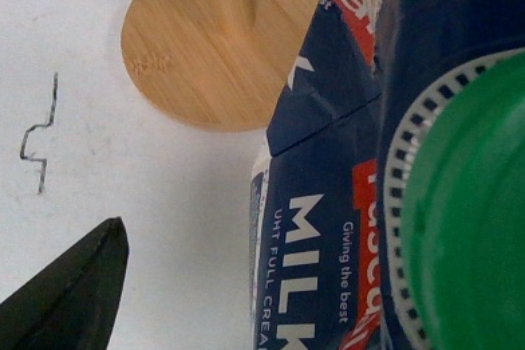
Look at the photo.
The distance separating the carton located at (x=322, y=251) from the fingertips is 0.019 meters.
